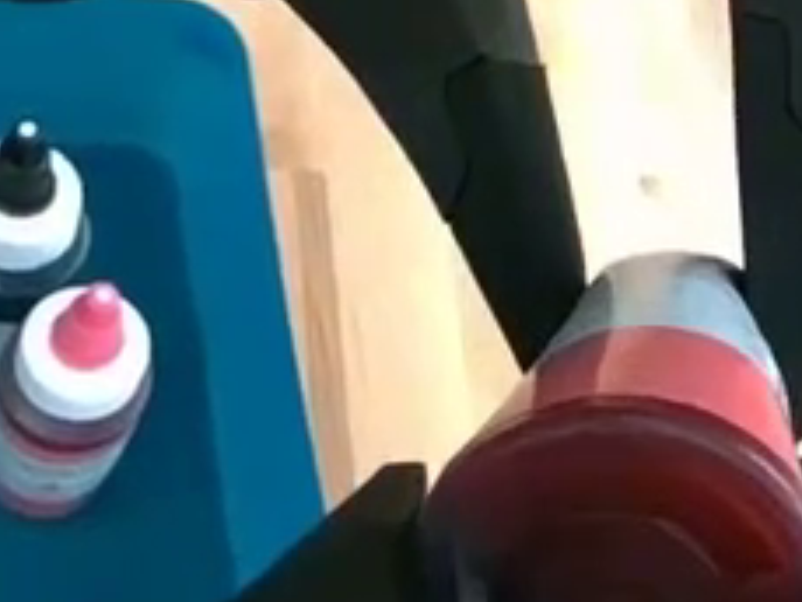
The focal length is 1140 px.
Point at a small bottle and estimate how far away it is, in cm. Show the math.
Location: (75, 369)
Edge pixels: (2, 378), (135, 423)
Span in pixels = sqrt((135 - 2)^2 + (423 - 378)^2) = 140 px
Actual span: about 3.0 cm
Depth = focal length * actual span / span in pixels = 1140 * 3.0 / 140 = 24.4 cm
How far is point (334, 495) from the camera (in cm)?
36.2
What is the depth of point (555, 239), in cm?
13.3
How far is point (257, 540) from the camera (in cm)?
33.0
